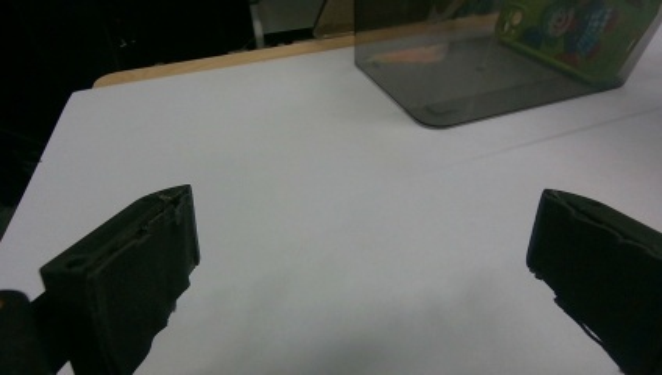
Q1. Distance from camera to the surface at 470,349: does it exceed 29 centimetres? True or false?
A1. false

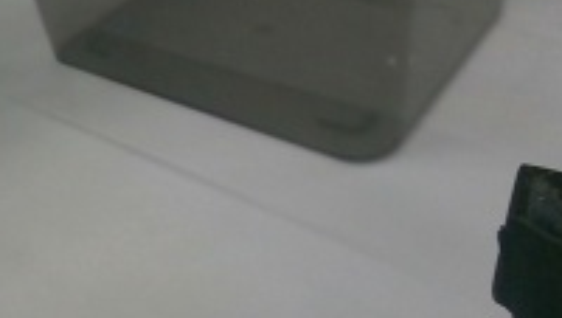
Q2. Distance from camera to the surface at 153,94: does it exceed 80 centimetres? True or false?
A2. false

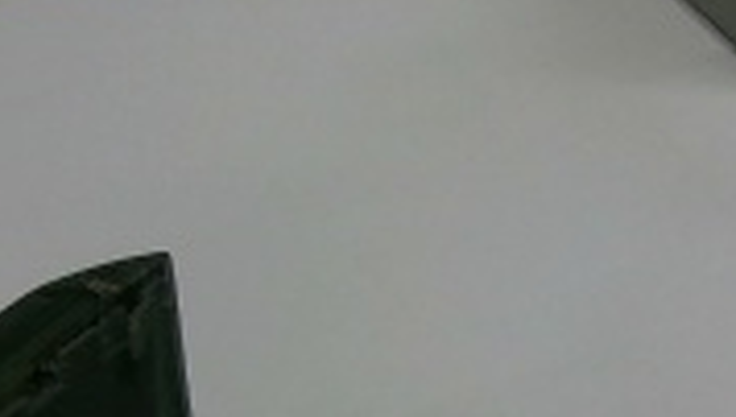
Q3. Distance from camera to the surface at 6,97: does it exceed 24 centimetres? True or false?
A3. true

